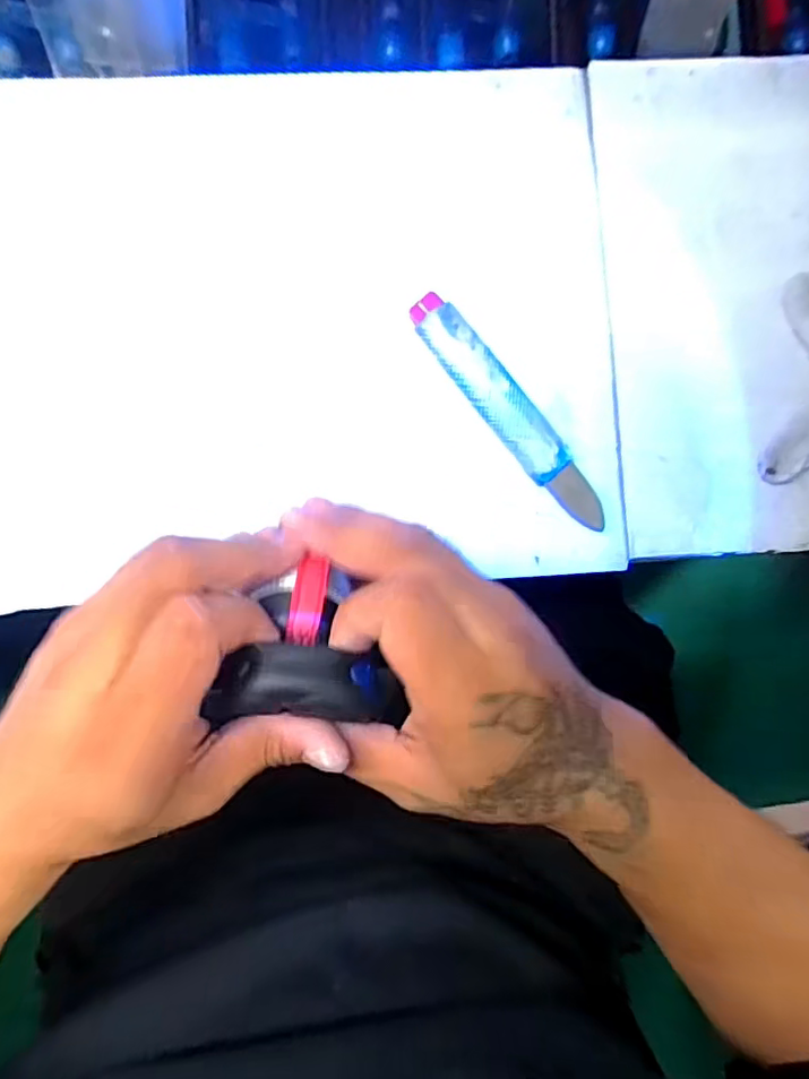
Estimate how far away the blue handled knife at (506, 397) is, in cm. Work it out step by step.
Edge pixels: (419, 300), (603, 530)
True span across the line of sight: about 16.9 cm
Span in pixels = sqrt((603 - 419)^2 + (530 - 300)^2) = 295 px
Focal length: about 670 px
Depth = focal length * true span / span in pixels = 670 * 16.9 / 295 = 38.4 cm
